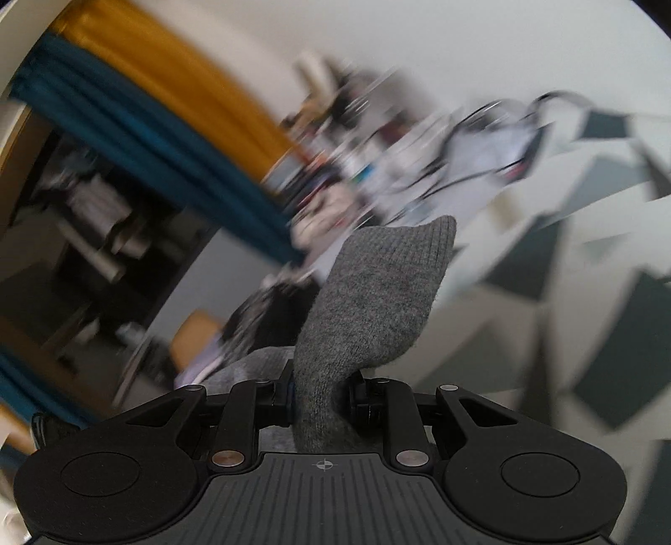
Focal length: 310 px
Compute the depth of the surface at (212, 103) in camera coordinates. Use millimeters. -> Somewhere near 1181 millimeters.
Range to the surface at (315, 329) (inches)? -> Its depth is about 3.9 inches.
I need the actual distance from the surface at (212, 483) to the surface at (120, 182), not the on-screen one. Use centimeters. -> approx 265.4 centimeters
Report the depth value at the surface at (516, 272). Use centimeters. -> I'd say 30.2 centimeters.
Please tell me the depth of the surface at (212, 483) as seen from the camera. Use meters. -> Looks like 0.047 meters.
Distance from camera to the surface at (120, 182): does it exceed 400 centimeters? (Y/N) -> N
